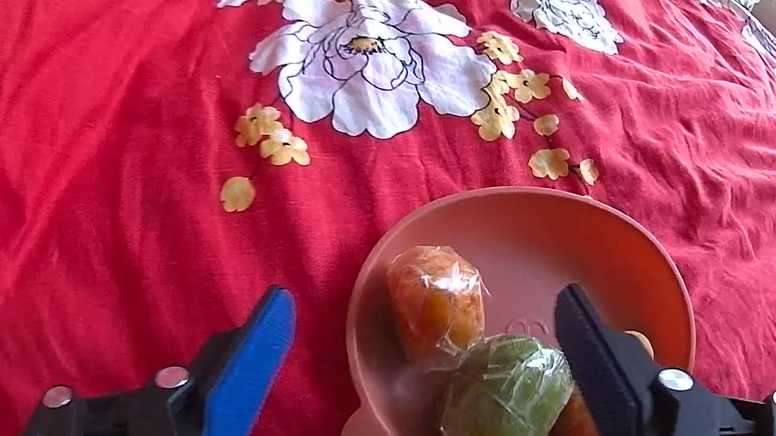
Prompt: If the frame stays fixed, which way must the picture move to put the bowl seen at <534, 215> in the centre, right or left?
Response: left

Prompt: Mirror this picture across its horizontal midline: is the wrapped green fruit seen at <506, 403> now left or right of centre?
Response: right

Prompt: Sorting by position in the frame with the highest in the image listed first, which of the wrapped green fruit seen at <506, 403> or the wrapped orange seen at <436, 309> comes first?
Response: the wrapped orange

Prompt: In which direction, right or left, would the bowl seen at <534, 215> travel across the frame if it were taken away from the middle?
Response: right

